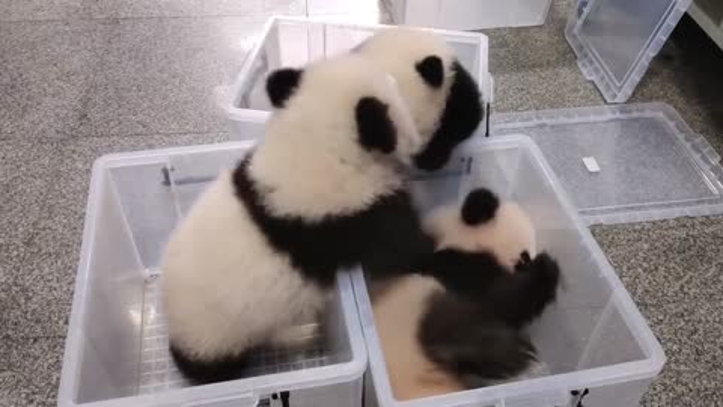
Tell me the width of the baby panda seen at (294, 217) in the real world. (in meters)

0.28 metres

